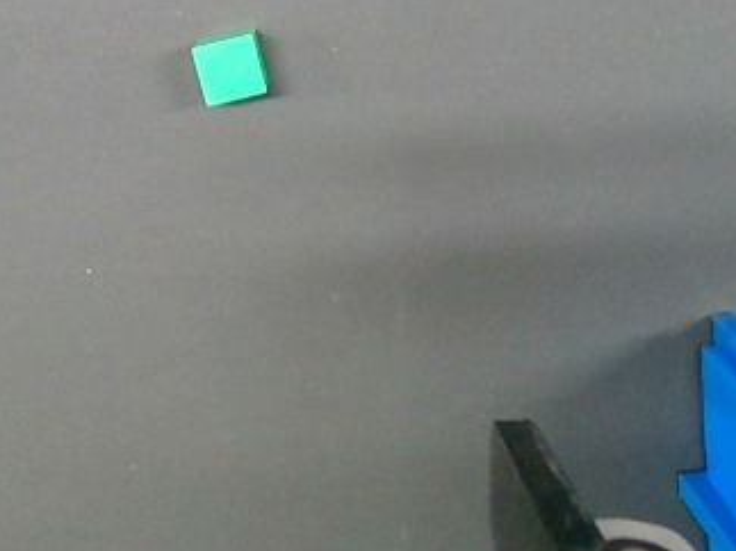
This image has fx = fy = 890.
Q1. Confirm or deny: the green cube is wider than 70 millimetres.
A1. nope

Q2. How far away does the green cube sit from the point where this was shot?
A2. 513 millimetres from the camera.

